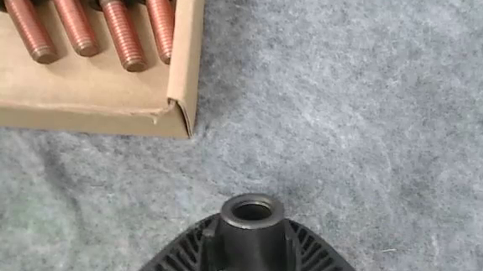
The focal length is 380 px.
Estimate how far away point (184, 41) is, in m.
0.126
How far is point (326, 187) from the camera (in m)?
0.158
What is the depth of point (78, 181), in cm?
15.2
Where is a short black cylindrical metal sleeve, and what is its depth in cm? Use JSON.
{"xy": [250, 226], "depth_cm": 11.1}
